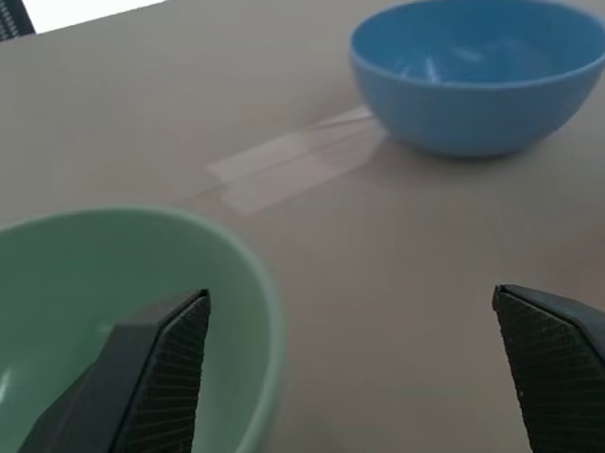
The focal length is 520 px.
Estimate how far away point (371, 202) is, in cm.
28.2
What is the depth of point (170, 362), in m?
0.075
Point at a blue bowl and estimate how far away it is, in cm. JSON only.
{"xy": [506, 49], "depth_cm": 32.9}
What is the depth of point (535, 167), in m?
0.289
